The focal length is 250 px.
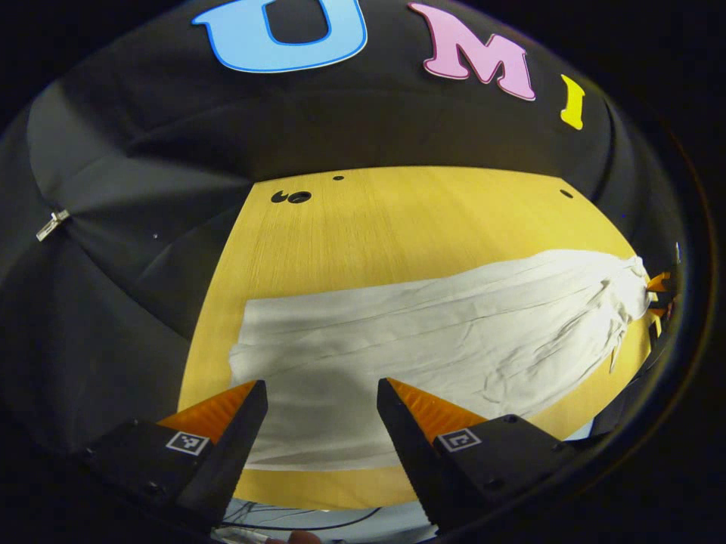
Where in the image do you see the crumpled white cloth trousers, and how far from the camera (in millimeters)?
(442,340), 249 millimeters

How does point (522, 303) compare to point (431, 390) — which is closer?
point (431, 390)

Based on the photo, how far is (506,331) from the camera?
249 millimetres

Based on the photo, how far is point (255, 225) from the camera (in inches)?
16.75

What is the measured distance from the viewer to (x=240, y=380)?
217mm

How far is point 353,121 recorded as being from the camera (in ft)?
1.404

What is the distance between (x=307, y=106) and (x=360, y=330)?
18.77 inches

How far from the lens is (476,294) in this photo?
0.288 m

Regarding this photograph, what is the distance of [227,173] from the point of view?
19.05 inches

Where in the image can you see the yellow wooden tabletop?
(411, 218)

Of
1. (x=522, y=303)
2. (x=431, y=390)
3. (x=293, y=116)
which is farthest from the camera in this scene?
(x=293, y=116)

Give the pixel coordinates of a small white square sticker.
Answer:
(187,442)

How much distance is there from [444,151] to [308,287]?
52.3 cm

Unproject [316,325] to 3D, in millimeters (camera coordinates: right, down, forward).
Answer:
(-53, 71, 272)

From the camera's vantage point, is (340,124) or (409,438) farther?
(340,124)

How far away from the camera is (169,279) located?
46.8 cm

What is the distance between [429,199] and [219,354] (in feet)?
1.571

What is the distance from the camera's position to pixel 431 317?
27.1 cm

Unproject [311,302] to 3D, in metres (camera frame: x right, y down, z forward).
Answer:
(-0.063, 0.044, 0.295)

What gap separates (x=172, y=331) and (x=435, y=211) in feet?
2.225
